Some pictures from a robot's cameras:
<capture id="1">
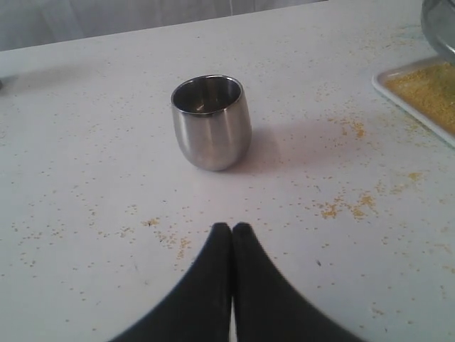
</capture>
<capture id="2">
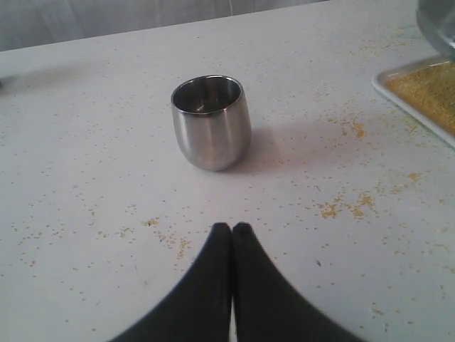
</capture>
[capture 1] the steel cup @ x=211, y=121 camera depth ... 30 centimeters.
